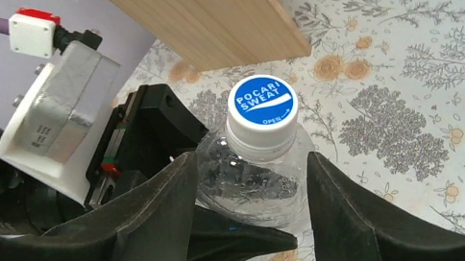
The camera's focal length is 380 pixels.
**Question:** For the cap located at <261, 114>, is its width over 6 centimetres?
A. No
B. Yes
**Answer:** A

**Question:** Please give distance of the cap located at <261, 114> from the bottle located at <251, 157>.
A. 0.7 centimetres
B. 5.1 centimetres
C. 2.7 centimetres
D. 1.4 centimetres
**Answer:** C

